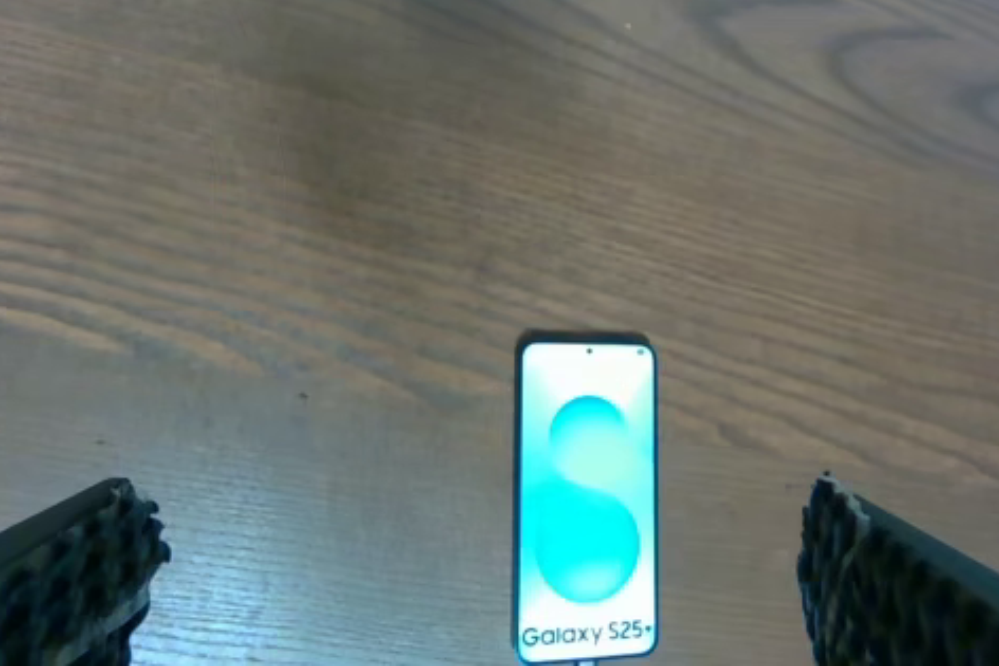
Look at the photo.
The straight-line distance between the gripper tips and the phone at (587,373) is 264 millimetres.
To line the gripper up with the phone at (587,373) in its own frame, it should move 52 millimetres to the right and 124 millimetres down.
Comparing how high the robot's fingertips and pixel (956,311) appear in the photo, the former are lower.
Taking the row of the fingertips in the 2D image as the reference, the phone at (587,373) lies above it.
